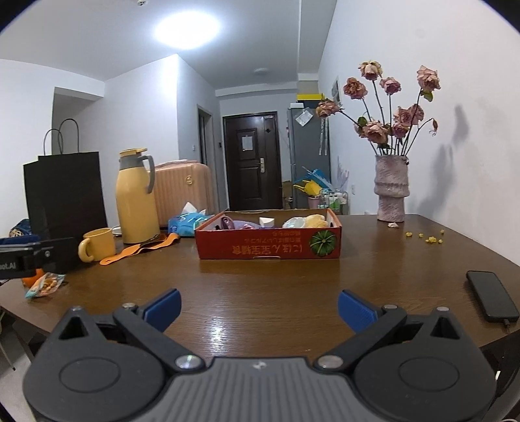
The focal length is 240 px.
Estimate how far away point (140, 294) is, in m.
0.399
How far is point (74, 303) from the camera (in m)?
0.353
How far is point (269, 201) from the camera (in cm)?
516.8
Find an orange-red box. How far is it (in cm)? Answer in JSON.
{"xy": [215, 243], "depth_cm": 54.0}
